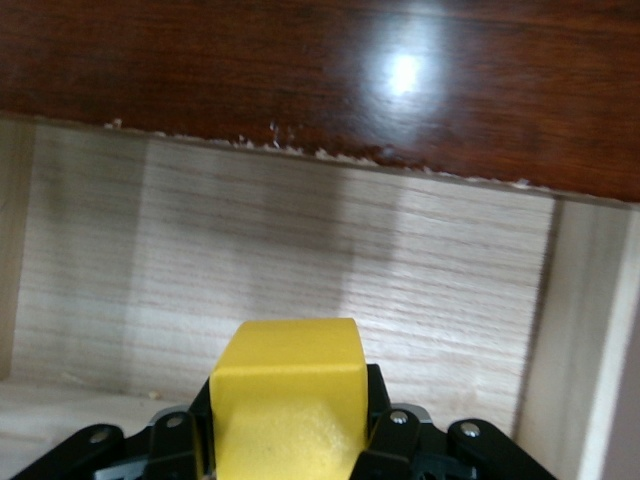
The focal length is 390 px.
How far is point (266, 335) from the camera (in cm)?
15.0
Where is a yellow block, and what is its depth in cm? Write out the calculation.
Position in the image: (287, 384)
Endpoints: (211, 399), (366, 399)
Span in pixels = 366 - 211 = 155 px
Real span: about 4.9 cm
Depth = focal length * real span / span in pixels = 390 * 4.9 / 155 = 12.3 cm
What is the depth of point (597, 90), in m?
0.130
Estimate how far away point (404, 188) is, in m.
0.219
